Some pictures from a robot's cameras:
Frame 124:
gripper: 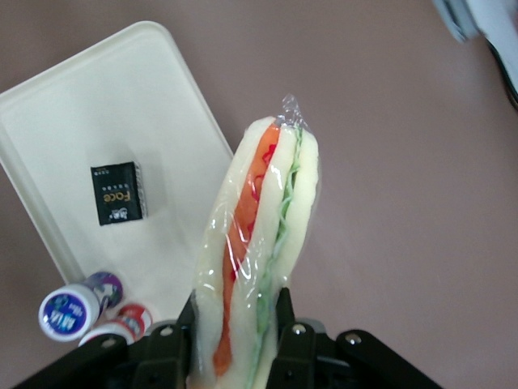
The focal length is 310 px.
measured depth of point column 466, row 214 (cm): 42
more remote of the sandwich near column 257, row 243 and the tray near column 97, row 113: tray
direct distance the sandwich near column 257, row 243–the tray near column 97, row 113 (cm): 36
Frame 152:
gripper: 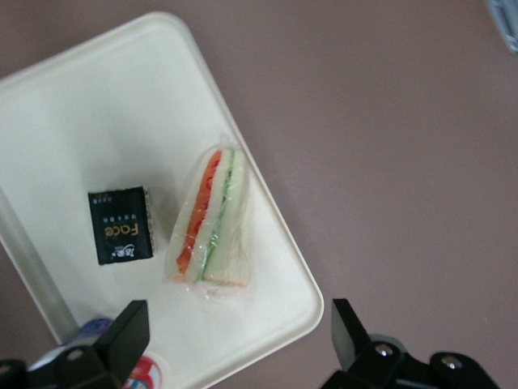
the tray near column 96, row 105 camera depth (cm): 33
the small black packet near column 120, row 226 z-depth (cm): 31
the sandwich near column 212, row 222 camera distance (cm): 32
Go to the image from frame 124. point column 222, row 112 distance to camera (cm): 41
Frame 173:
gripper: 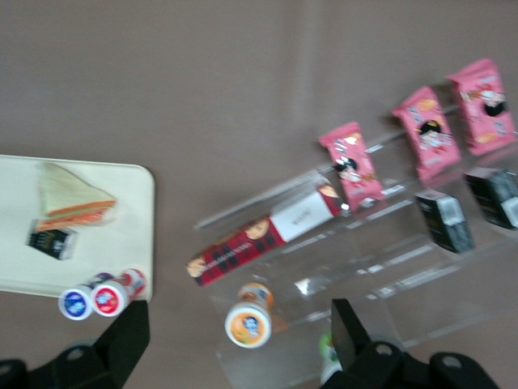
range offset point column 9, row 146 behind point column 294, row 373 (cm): 17
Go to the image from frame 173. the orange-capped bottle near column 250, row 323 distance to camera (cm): 38
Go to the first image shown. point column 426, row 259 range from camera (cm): 41
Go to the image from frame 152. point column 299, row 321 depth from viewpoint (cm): 35
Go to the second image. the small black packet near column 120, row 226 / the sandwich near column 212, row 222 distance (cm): 9
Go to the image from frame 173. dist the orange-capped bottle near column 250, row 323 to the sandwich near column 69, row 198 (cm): 43
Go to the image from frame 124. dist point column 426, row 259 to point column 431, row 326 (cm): 9
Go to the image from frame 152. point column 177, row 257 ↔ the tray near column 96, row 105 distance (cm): 18
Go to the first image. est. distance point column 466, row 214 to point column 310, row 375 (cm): 43
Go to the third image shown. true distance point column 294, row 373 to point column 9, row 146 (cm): 64
